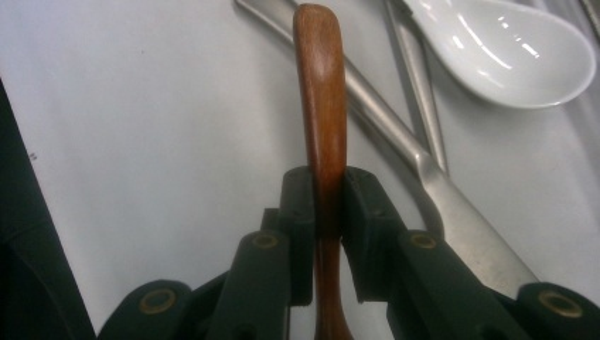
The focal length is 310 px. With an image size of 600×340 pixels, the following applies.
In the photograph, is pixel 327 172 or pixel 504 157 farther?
pixel 504 157

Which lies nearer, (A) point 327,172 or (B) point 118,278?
(A) point 327,172

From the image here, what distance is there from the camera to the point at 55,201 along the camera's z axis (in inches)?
5.15

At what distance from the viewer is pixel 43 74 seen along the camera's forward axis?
13.3 cm

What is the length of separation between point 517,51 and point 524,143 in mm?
39

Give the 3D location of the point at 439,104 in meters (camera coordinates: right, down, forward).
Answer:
(0.061, -0.029, 0.134)

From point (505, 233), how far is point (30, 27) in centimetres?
22.6

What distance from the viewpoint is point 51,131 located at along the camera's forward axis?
13.2cm

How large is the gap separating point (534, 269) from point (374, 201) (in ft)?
0.343

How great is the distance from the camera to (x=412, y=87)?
133mm

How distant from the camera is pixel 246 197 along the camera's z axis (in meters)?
0.132

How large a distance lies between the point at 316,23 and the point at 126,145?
0.321 feet

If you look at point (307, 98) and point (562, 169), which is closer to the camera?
point (307, 98)

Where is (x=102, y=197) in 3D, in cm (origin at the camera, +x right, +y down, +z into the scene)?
(-8.5, 1.2, 13.1)

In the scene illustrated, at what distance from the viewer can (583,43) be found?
0.113 m

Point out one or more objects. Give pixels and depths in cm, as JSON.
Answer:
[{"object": "white ceramic spoon", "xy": [510, 43], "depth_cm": 12.3}, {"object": "steel handles", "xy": [395, 128], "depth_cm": 12.5}]

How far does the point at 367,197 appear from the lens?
0.078 metres

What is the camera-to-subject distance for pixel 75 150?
5.19 inches
